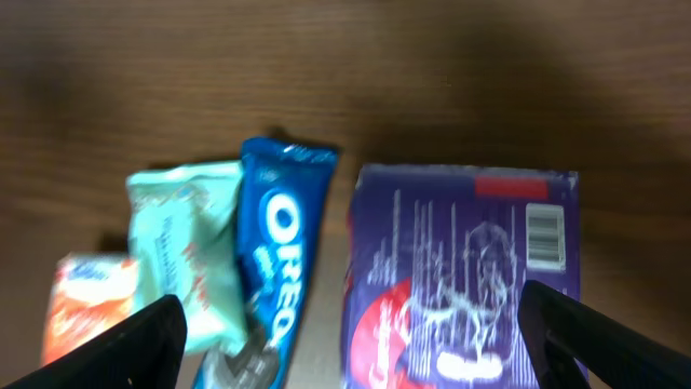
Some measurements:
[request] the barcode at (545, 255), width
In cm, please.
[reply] ~1.8 centimeters
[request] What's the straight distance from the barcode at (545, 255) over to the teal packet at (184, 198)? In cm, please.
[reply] ~20.7 centimeters
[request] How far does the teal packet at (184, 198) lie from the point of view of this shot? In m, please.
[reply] ~0.219 meters
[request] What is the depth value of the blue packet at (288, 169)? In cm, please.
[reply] ~22.0 centimeters
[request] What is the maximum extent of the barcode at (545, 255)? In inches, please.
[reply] ~1.3 inches
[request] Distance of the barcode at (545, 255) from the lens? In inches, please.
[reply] ~6.7 inches
